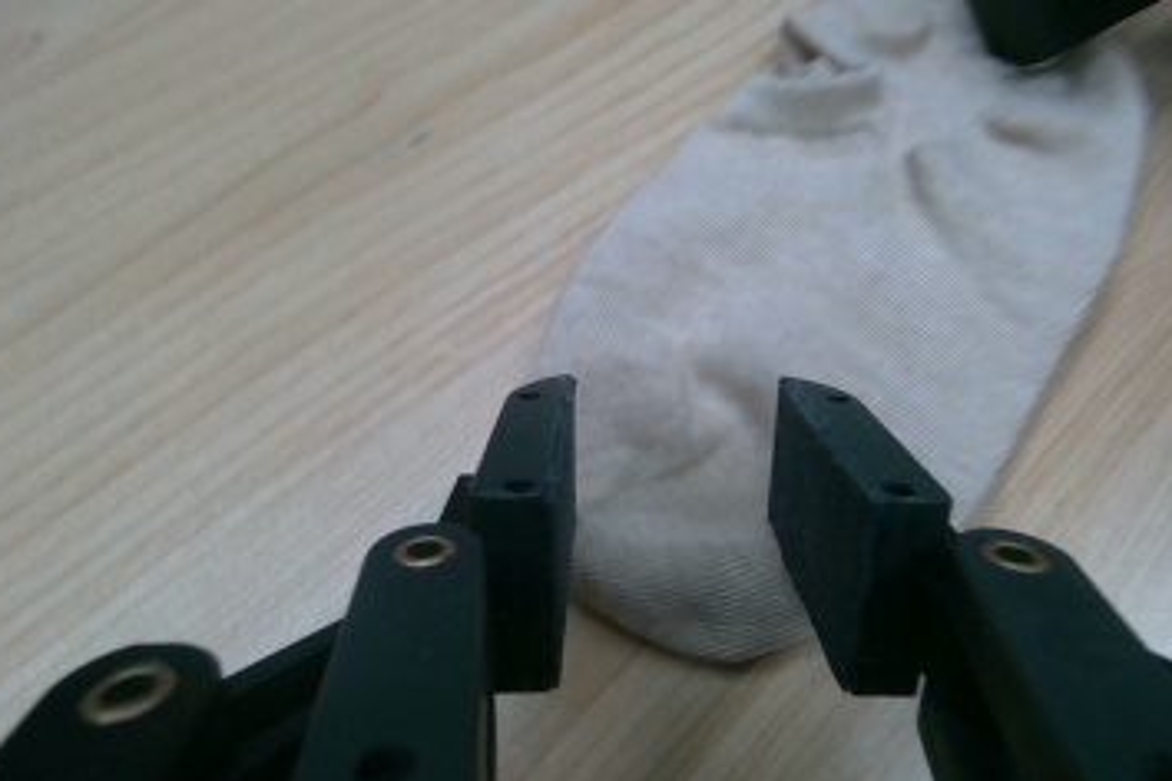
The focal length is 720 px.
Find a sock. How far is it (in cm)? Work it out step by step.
Pixel: (862, 246)
Endpoints: (626, 206), (1025, 421)
Span in pixels = sqrt((1025 - 626)^2 + (421 - 206)^2) = 453 px
Real span ≈ 8.2 cm
Distance = focal length * real span / span in pixels = 720 * 8.2 / 453 = 13.0 cm
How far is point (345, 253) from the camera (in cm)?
15.1
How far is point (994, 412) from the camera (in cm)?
12.3
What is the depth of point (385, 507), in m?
0.121
